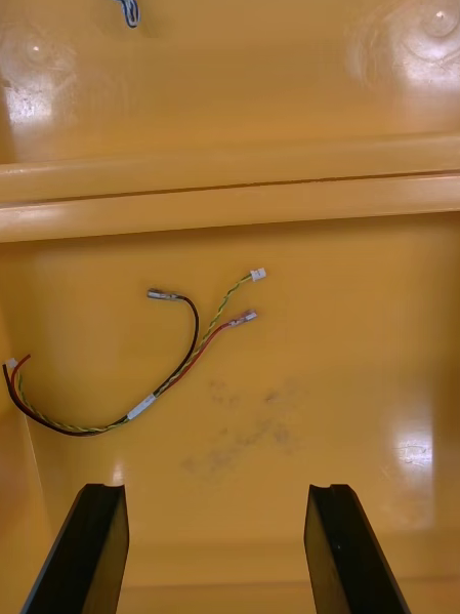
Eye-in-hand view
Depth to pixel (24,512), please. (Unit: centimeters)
Roughly 26.2 cm from the viewpoint.
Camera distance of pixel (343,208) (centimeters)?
Roughly 16.6 cm.
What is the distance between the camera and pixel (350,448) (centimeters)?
Looks like 27.3 cm.
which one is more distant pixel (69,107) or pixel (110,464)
The more distant is pixel (110,464).
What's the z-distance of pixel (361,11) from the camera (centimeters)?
Looks like 20.0 cm.
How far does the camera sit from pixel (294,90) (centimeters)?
About 21.0 cm from the camera.
